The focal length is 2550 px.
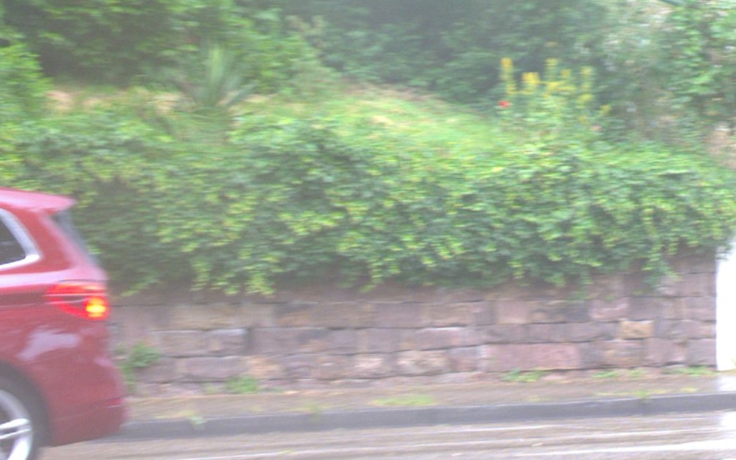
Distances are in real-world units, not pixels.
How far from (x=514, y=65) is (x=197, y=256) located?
7510mm

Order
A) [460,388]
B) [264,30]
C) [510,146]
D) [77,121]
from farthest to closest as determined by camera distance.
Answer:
1. [264,30]
2. [510,146]
3. [460,388]
4. [77,121]

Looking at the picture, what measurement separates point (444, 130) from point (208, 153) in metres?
4.72

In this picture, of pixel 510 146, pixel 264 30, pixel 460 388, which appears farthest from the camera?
pixel 264 30

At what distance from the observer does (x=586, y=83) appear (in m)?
25.3

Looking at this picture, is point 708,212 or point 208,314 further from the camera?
point 708,212

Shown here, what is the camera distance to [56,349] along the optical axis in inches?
502

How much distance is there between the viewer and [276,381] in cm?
2176

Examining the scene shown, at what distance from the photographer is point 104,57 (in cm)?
2536

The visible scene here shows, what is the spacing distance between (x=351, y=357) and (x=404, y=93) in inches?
229

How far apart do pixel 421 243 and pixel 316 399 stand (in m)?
1.69

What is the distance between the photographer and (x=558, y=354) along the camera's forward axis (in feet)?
75.8

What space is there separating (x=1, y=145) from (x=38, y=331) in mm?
7835

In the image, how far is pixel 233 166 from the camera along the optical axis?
21.4 metres

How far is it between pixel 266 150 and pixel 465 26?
24.5 ft

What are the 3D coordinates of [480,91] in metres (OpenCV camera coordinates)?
(1.23, -1.51, 27.99)

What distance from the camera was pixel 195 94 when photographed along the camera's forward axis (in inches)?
1007

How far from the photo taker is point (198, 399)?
21310mm

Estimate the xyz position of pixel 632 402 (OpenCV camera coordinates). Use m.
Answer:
(2.19, 1.41, 21.02)

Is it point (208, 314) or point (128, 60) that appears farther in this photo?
point (128, 60)

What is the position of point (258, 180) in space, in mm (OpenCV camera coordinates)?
(-911, -418, 21456)

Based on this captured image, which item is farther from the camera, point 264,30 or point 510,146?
point 264,30

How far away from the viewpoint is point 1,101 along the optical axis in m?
20.5
